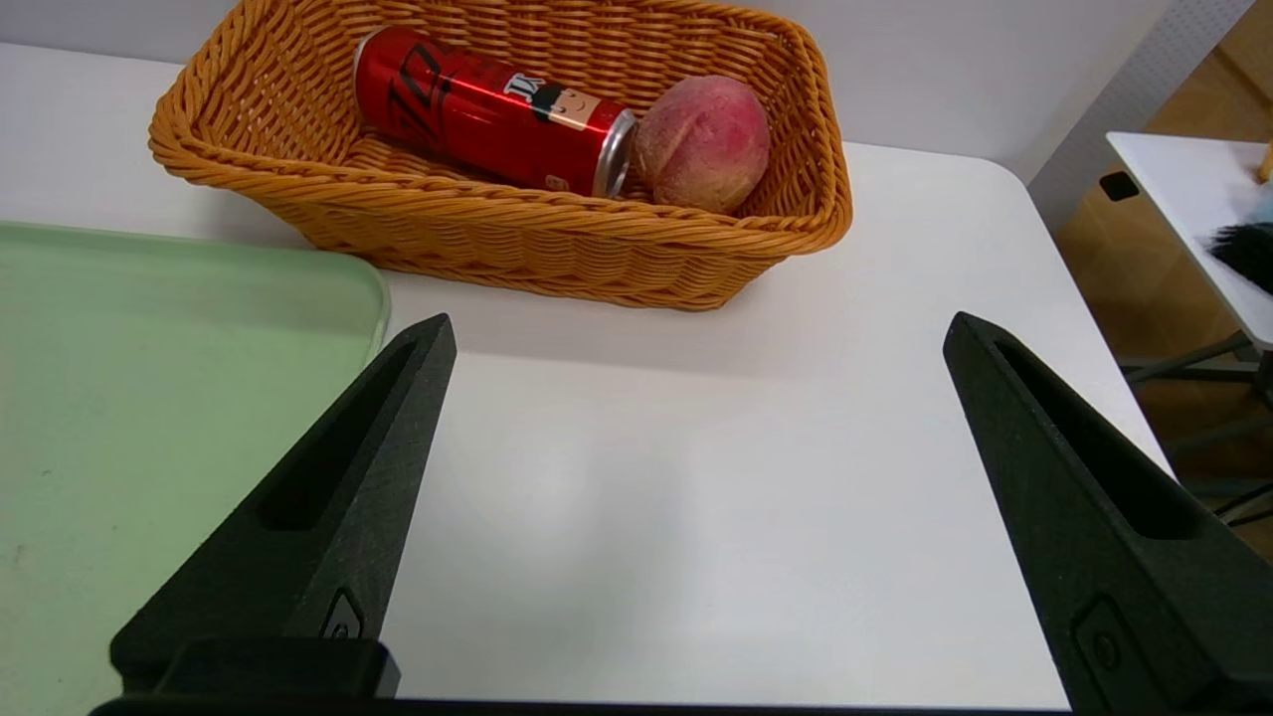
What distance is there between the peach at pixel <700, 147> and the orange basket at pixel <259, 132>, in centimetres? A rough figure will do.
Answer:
21 cm
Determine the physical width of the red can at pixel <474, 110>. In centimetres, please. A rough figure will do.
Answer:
6 cm
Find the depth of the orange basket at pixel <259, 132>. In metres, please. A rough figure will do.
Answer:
0.31 m
